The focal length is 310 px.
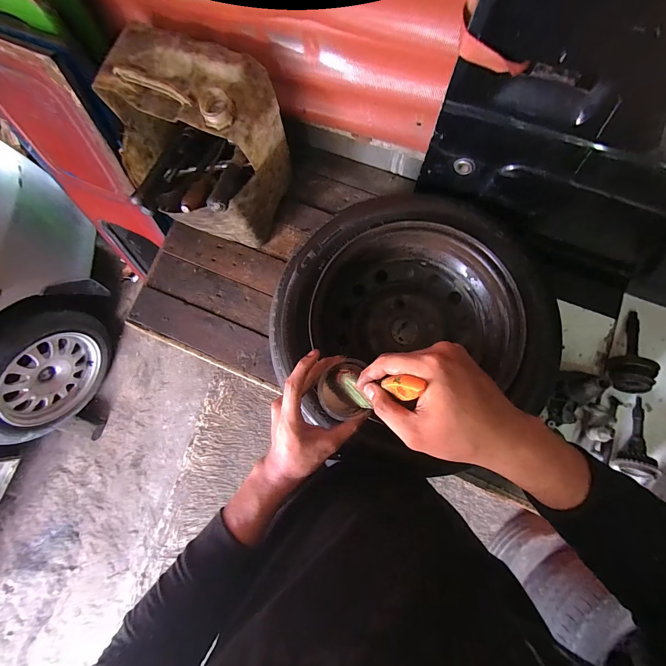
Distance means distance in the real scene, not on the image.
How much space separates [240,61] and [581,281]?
85.4 centimetres

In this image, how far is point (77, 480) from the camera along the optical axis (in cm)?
142.5

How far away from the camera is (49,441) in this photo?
4.913 feet

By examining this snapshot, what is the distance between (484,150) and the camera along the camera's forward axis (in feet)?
1.710

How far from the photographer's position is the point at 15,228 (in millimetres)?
1000

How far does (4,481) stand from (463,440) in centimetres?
179.3

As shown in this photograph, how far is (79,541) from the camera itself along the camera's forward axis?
54.59 inches

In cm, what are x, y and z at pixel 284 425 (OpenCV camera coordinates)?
(-5.1, 9.8, 32.7)

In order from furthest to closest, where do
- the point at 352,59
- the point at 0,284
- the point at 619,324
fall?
the point at 0,284 → the point at 619,324 → the point at 352,59

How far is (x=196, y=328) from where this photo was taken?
0.760m

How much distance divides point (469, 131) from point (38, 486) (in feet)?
6.930

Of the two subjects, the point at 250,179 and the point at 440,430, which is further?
the point at 250,179

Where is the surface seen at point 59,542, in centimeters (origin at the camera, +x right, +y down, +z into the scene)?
(-122.9, 94.5, 138.5)

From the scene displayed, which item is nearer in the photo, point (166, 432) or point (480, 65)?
point (480, 65)

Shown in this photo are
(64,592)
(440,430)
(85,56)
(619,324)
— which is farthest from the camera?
(64,592)

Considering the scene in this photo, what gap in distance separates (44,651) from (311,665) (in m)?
1.961

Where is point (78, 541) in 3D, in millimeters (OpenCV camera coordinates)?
(-1146, 939, 1383)

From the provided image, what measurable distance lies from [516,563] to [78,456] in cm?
187.1

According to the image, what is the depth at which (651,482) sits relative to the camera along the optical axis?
61.0 centimetres

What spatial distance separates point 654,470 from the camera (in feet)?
1.955

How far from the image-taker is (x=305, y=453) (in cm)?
33.8

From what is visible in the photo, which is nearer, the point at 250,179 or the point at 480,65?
the point at 480,65

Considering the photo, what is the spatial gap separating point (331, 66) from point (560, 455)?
2.202ft
